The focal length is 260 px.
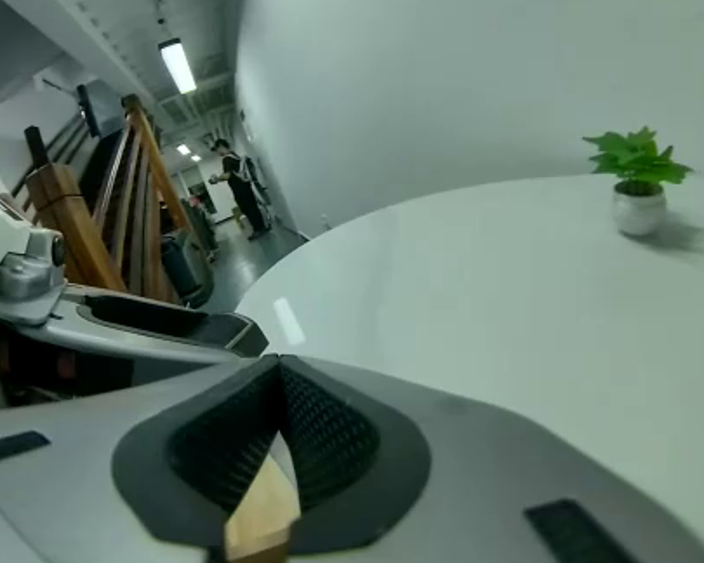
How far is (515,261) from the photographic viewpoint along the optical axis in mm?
280

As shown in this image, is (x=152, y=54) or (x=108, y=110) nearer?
(x=152, y=54)

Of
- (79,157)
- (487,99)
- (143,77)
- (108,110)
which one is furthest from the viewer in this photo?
(108,110)

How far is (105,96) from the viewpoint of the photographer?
2.971 metres

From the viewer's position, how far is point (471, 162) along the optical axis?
2.033 feet

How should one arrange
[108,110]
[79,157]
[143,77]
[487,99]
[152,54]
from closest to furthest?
[487,99] < [152,54] < [143,77] < [79,157] < [108,110]

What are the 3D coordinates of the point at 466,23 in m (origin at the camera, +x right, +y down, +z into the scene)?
(0.278, -0.505, 0.389)

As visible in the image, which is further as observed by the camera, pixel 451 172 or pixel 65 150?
pixel 65 150

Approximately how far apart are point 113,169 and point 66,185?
2.541 ft

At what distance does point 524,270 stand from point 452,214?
0.208 meters

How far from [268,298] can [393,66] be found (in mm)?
732

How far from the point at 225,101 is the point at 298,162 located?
297.4 cm

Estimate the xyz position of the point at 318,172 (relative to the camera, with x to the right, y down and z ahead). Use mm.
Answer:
(-201, -726, 1660)

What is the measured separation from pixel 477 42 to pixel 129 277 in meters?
1.797

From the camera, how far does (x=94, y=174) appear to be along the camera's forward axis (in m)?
2.577

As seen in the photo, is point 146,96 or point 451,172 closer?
point 451,172

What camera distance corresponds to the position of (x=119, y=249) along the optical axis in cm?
102.5

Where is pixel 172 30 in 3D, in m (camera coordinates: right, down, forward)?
(-1.612, -2.430, 1.426)

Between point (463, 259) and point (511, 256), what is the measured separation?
0.185ft

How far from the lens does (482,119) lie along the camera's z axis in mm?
521

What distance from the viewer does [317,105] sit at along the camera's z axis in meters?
1.166

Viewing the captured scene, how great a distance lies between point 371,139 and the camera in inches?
37.49

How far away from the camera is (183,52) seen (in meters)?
1.509
